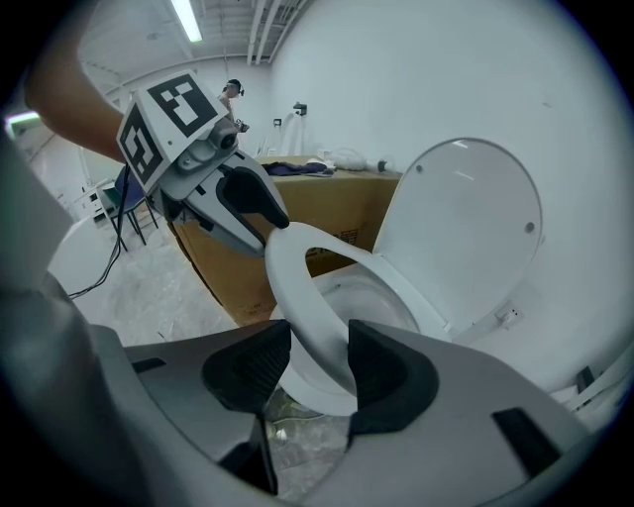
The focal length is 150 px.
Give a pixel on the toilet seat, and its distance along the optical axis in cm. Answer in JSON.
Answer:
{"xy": [297, 313], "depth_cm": 10.7}

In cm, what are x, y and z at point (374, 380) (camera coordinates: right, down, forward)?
(3.0, 6.7, 6.0)

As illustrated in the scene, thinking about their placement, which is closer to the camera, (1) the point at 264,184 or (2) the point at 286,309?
(2) the point at 286,309

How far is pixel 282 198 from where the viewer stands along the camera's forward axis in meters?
0.36

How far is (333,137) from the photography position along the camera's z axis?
36.24 inches

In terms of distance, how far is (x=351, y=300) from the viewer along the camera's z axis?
1.668 ft

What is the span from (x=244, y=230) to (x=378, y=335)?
0.468ft

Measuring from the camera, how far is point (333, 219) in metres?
0.47

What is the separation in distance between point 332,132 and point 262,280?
1.08 m

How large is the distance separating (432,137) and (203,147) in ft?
2.21

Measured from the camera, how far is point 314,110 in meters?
1.03

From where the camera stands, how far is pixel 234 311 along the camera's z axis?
0.56 metres

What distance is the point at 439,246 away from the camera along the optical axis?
0.30m

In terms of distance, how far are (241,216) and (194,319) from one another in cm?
89.5

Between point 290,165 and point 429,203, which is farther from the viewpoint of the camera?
point 290,165

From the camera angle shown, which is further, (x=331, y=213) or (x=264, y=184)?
(x=331, y=213)

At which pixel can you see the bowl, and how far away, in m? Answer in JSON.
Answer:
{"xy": [357, 298], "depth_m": 0.506}

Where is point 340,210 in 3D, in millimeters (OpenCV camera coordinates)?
(71, -126, 460)

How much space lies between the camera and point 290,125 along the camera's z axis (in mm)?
1072
